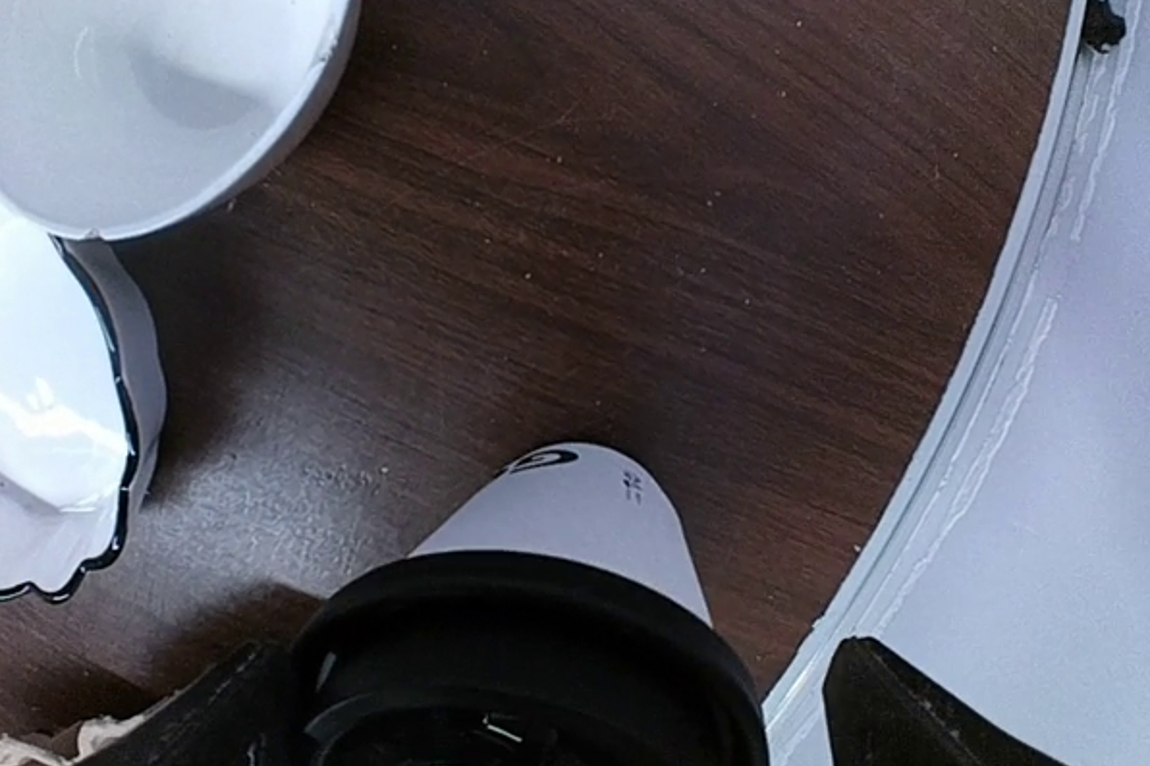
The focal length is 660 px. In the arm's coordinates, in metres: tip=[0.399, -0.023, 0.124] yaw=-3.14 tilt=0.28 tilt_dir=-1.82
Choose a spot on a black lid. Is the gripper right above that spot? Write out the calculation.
Black lid: at (473, 680)
Spot straight below the gripper: (560, 692)
Offset right in the picture ≈ -0.012 m
Offset up in the picture ≈ 0.014 m
Picture right, in the arm's axes = (cos(yaw), sin(yaw)) = (cos(-3.14), sin(-3.14)) = (-1.000, -0.002)
Picture up, in the arm's axes = (-sin(yaw), cos(yaw)) = (0.002, -1.000)
Move = offset right × picture right + offset up × picture up = -0.012 × (-1.000, -0.002) + 0.014 × (0.002, -1.000) = (0.012, -0.014) m
New position = tip + move = (0.399, -0.023) + (0.012, -0.014) = (0.411, -0.037) m
Length of the move = √(0.012² + (-0.014)²) = 0.018 m
Lined up (within 0.02 m)? 0.018 < 0.02, so yes
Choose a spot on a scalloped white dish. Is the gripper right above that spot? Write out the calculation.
Scalloped white dish: at (45, 396)
Spot straight below the gripper: (560, 692)
Offset right in the picture ≈ -0.170 m
Offset up in the picture ≈ 0.027 m
Picture right, in the arm's axes = (cos(yaw), sin(yaw)) = (cos(-3.14), sin(-3.14)) = (-1.000, -0.002)
Picture up, in the arm's axes = (-sin(yaw), cos(yaw)) = (0.002, -1.000)
Move = offset right × picture right + offset up × picture up = -0.170 × (-1.000, -0.002) + 0.027 × (0.002, -1.000) = (0.170, -0.027) m
New position = tip + move = (0.399, -0.023) + (0.170, -0.027) = (0.569, -0.050) m
Length of the move = √(0.170² + (-0.027)²) = 0.172 m
Lined up (within 0.02 m)? 0.172 ≥ 0.02, so no
